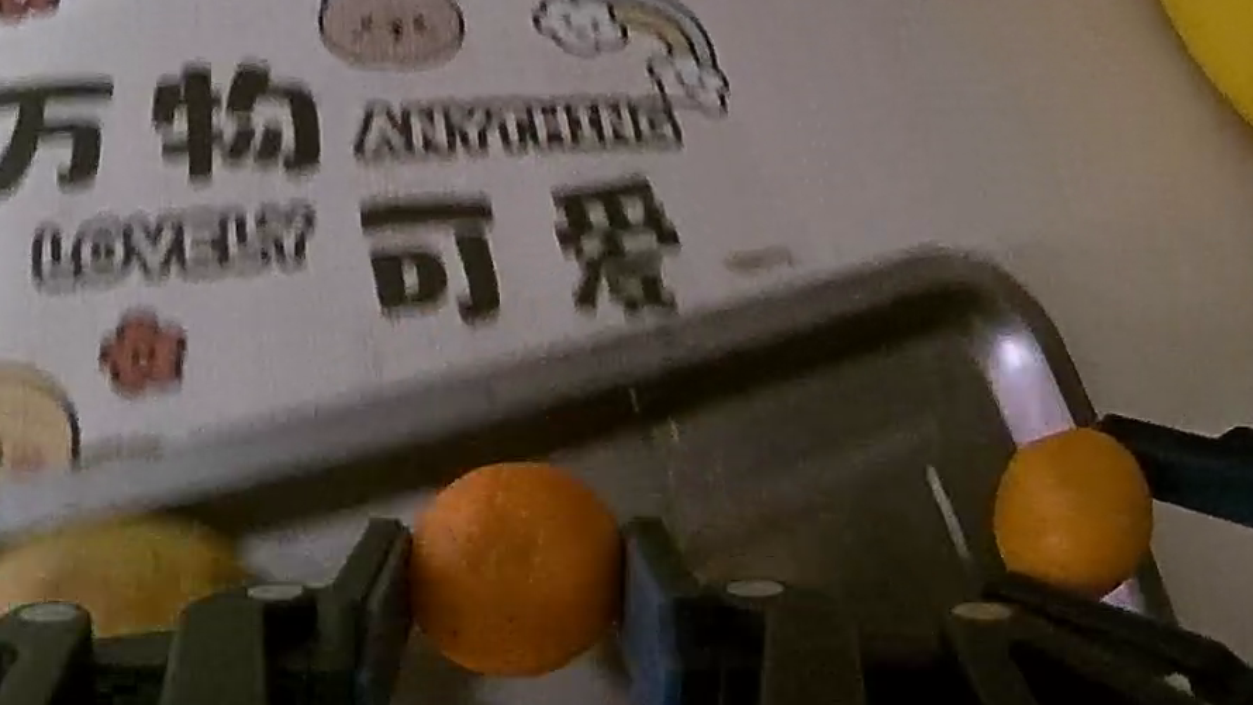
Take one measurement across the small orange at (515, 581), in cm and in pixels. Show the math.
Actual size ≈ 3.1 cm
Edge pixels: (515, 463), (515, 676)
Apparent size = 676 - 463 = 213 px
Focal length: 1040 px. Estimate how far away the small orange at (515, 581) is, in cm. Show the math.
Distance = focal length · actual size / apparent size = 1040 · 3.1 / 213 = 15.1 cm
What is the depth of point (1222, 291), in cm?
31.8
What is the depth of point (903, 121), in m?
0.30
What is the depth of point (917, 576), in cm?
24.3
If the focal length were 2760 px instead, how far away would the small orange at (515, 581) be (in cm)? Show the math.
Distance = focal length · actual size / apparent size = 2760 · 3.1 / 213 = 40.2 cm
